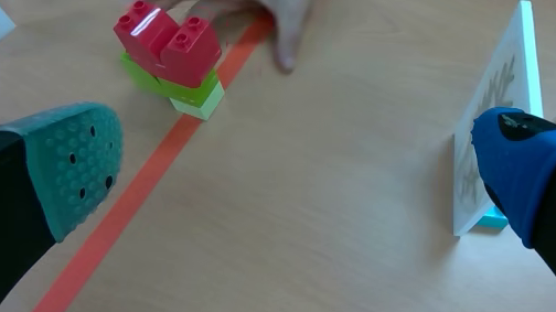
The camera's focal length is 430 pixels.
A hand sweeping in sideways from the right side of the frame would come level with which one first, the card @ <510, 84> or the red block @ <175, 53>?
The card.
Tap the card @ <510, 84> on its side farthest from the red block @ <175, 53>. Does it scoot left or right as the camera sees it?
Left.
